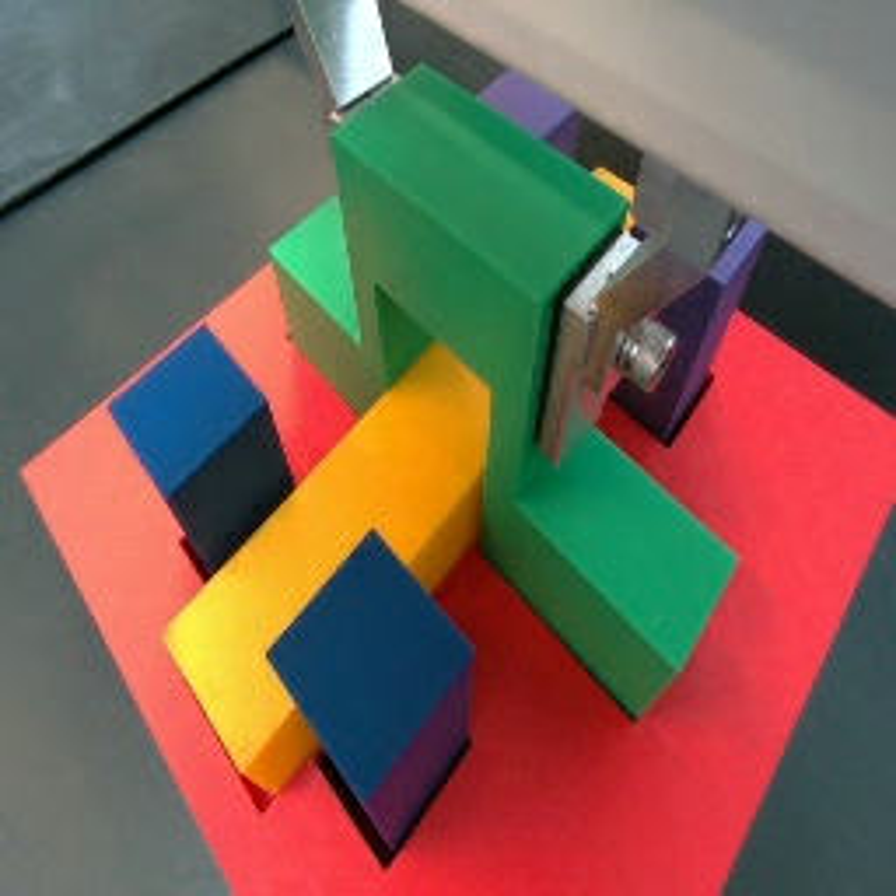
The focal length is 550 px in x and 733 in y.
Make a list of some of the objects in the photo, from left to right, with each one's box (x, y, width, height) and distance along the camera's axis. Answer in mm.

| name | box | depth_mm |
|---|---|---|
| red square board | [24, 270, 872, 626] | 147 |
| blue block | [112, 329, 182, 241] | 136 |
| yellow block | [164, 346, 326, 445] | 159 |
| blue block | [270, 532, 202, 318] | 109 |
| purple block | [480, 70, 98, 88] | 189 |
| yellow block | [595, 168, 39, 63] | 213 |
| purple block | [612, 220, 154, 224] | 158 |

